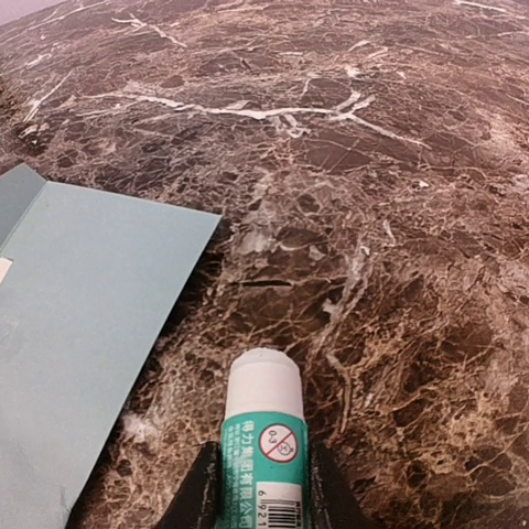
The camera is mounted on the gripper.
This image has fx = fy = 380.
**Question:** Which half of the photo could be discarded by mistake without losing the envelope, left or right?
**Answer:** right

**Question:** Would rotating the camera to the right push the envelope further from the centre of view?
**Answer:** yes

